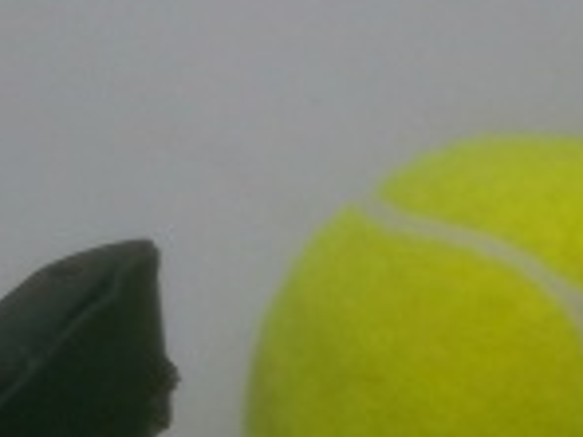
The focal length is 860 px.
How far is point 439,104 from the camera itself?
0.607ft

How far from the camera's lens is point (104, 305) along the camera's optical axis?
8.3 centimetres

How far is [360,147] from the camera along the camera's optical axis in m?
0.181

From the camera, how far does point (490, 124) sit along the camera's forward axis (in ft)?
0.589

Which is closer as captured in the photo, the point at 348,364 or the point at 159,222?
the point at 348,364

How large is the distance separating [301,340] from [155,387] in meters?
0.016

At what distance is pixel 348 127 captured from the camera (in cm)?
18.4

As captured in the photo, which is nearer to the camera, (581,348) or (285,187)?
(581,348)

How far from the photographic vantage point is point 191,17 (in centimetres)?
21.4

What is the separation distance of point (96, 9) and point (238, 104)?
52mm

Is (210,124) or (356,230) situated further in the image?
(210,124)

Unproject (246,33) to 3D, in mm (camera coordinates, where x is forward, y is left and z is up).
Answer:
(208, 10, 44)

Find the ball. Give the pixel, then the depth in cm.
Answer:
[537,407], 7.5 cm

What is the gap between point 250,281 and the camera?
0.538 feet

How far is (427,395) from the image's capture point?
79mm

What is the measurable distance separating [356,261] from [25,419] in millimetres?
35

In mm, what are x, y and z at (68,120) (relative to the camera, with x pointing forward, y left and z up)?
(198, 47, 21)

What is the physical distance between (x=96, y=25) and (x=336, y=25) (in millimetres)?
58
